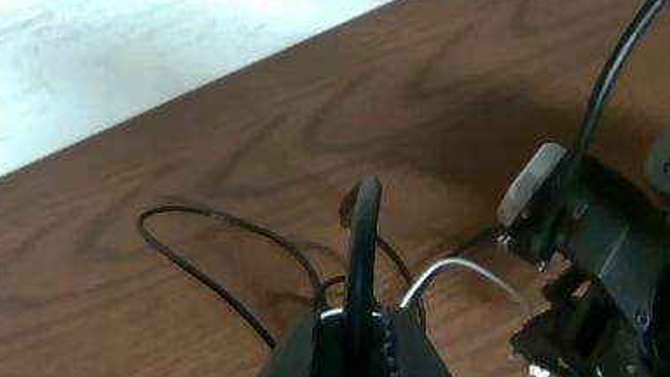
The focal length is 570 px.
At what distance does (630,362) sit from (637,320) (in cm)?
1.8

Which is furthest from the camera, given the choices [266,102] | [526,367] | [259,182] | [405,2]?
[405,2]

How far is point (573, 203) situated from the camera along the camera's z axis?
9.52 inches

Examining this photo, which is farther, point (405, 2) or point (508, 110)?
point (405, 2)

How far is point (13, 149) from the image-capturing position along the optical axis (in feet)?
1.595

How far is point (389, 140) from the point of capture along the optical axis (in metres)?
0.499

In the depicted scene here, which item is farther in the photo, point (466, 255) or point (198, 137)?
point (198, 137)

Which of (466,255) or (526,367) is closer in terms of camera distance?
(526,367)

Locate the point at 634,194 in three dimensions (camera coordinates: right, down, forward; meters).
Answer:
(0.134, 0.003, 0.250)

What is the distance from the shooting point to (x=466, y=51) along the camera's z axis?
53.5cm

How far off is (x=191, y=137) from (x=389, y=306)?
0.230m

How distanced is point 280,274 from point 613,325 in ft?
0.871

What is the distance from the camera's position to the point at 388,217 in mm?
469

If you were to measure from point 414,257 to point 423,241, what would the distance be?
0.050ft

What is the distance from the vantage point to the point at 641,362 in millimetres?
241

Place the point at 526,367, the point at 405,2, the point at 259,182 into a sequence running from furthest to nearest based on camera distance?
the point at 405,2, the point at 259,182, the point at 526,367

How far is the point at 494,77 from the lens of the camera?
1.707ft

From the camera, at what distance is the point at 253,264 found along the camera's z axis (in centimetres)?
45.9

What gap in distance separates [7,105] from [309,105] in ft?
0.799

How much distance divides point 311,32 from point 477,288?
0.935 feet

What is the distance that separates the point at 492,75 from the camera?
52.1 centimetres

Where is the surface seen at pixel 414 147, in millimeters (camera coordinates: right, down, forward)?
(70, -37, 495)

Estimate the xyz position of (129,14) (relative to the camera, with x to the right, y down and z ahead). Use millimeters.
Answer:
(-156, -133, 427)
